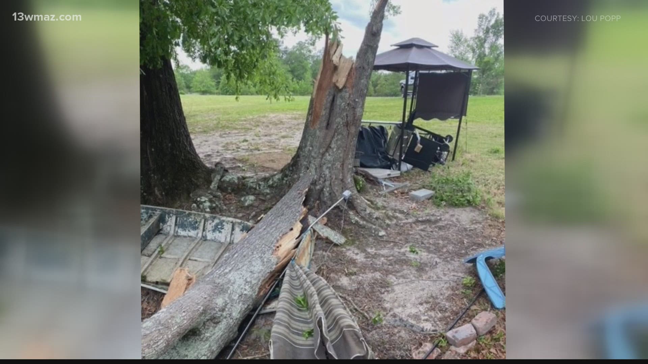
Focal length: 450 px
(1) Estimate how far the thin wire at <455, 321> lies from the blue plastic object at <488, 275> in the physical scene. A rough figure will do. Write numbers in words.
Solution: fifty-four centimetres
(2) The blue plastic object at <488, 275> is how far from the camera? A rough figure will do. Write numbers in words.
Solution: three hundred fifty-six centimetres
